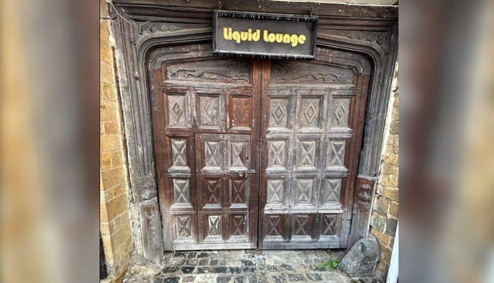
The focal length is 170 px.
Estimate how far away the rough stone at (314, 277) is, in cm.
203.1
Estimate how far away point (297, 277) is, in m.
2.008
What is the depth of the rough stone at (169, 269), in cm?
209.6
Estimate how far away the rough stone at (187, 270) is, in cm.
209.0
